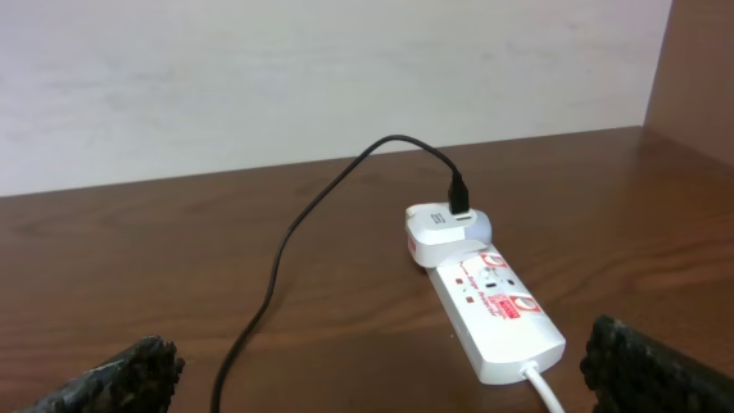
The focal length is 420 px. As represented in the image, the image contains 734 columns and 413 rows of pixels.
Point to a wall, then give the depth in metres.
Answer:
[304,62], 0.554 metres

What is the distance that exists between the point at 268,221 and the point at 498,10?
412mm

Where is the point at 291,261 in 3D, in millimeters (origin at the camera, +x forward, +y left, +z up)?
(409, 74, -54)

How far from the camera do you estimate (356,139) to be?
2.027 ft

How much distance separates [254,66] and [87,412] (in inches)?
21.05

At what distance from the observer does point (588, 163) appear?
56.7 centimetres

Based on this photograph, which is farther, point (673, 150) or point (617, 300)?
point (673, 150)

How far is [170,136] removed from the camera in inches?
22.46

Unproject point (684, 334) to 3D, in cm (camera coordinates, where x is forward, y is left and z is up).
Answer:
(30.6, -23.6, -9.5)

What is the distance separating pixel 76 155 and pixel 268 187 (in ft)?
0.884

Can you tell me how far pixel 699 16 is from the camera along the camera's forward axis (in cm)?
56.4

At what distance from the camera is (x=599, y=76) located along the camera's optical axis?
24.87 inches

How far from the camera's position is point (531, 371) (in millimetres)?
266

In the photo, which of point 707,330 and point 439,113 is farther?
point 439,113

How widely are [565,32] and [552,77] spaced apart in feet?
0.205

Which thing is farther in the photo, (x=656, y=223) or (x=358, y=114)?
(x=358, y=114)

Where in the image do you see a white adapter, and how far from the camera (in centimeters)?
(436, 228), 34.4 centimeters

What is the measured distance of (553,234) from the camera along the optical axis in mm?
427

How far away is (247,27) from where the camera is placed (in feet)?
1.715
